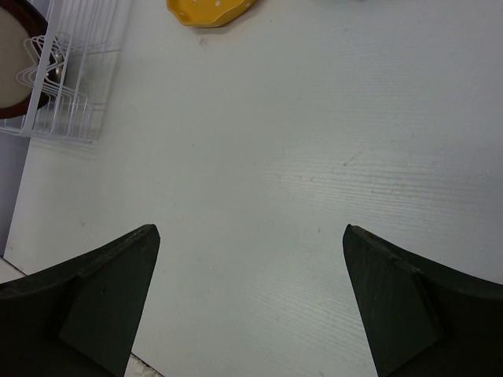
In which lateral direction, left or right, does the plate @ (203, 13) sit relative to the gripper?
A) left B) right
A

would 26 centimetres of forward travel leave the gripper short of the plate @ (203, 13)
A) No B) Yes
B

